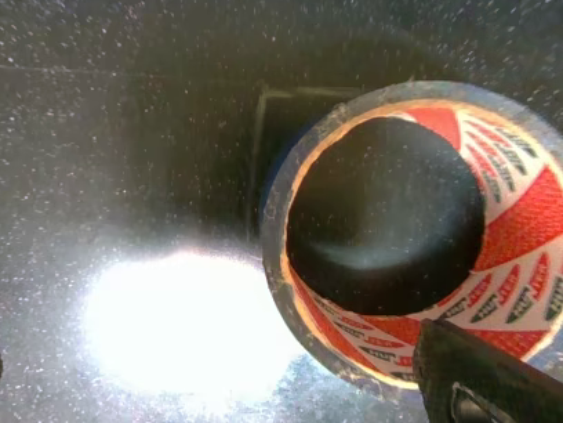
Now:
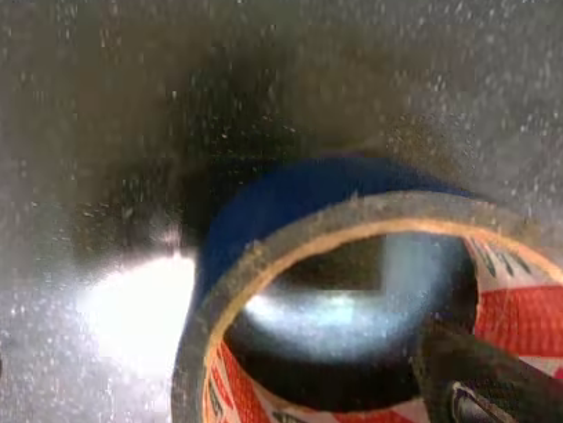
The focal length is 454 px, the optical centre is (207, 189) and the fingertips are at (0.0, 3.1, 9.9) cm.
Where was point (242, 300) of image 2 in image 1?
[326, 143]
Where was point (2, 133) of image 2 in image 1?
[140, 51]
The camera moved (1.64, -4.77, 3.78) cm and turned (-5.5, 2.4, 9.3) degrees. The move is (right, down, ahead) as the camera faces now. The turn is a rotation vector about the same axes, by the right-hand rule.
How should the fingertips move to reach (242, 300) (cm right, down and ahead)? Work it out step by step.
In image 1: (326, 143)
Lens distortion: small
Corrected for the turn = (326, 143) rotated by (5.5, -2.4, -9.3) degrees = (295, 82)
Parallax in y = 82 - 300 = -218 px
Pixels from centre = 82 - 189 = -107 px
Depth = (focal length · move down - pixels from centre · move ahead) / parallax = (454 · (-4.77) - (-107) · 3.78) / (-218) = (-2165.58 - (-404.46)) / (-218) = -1761.12 / (-218) = 8.1 cm
Right of the camera = (x - centre x) · depth / focal length = (242 - 207) · 8.1 / 454 = 0.6 cm
Down from the camera = (y - centre y) · depth / focal length = (300 - 189) · 8.1 / 454 = 2.0 cm
From the fingertips = (right, down, depth) - fingertips = (0.6, 2.0, 8.1) - (0.0, 3.1, 9.9) = (0.6, -1.1, -1.8) cm
Between the fingers? no
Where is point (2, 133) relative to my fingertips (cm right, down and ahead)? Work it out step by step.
In image 1: (140, 51)
Lens distortion: small
Corrected for the turn = (140, 51) rotated by (5.5, -2.4, -9.3) degrees = (92, 16)
Parallax in y = 16 - 133 = -117 px
Pixels from centre = 16 - 189 = -173 px
Depth = (focal length · move down - pixels from centre · move ahead) / parallax = (454 · (-4.77) - (-173) · 3.78) / (-117) = (-2165.58 - (-653.94)) / (-117) = -1511.64 / (-117) = 12.9 cm
Right of the camera = (x - centre x) · depth / focal length = (2 - 207) · 12.9 / 454 = -5.8 cm
Down from the camera = (y - centre y) · depth / focal length = (133 - 189) · 12.9 / 454 = -1.6 cm
From the fingertips = (right, down, depth) - fingertips = (-5.8, -1.6, 12.9) - (0.0, 3.1, 9.9) = (-5.8, -4.7, 3.0) cm
Between the fingers? no
